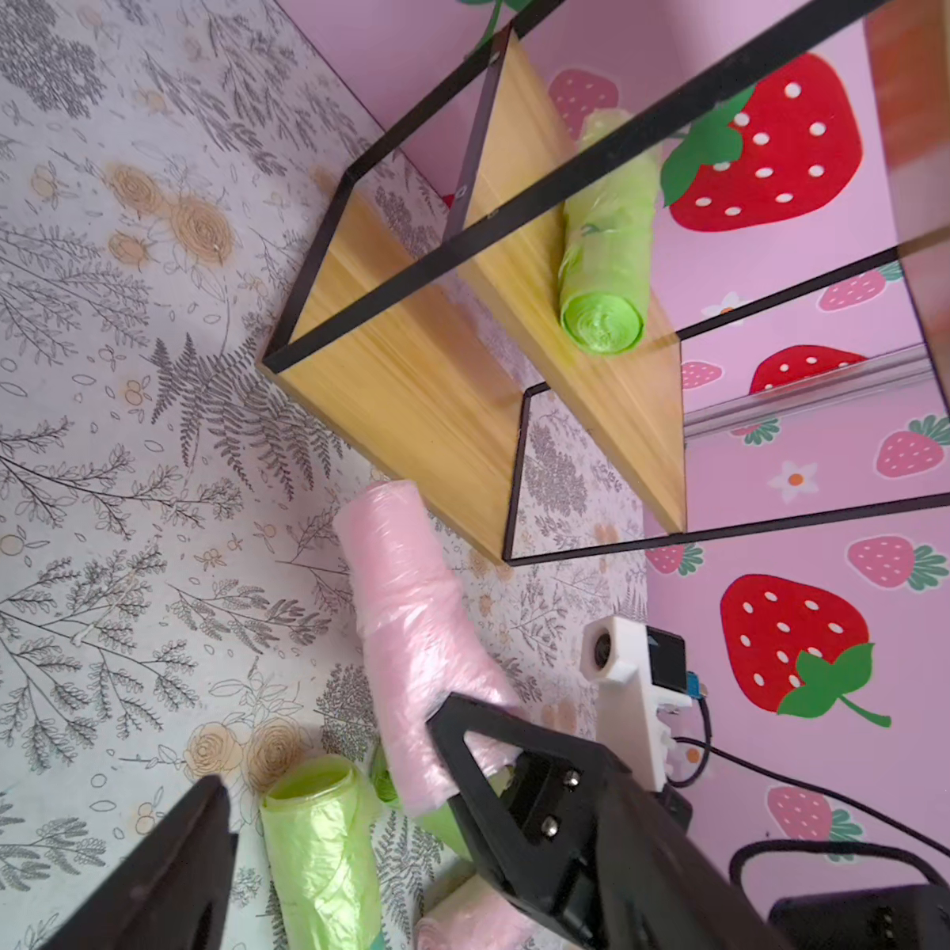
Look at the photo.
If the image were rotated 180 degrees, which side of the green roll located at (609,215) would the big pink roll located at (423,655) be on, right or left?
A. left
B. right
B
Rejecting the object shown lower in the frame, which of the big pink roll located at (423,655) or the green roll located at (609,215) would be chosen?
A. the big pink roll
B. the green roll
B
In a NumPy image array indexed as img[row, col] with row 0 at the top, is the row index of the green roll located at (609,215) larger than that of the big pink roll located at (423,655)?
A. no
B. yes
A
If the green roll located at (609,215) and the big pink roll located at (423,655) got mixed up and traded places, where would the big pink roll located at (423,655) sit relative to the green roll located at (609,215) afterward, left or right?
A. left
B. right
B
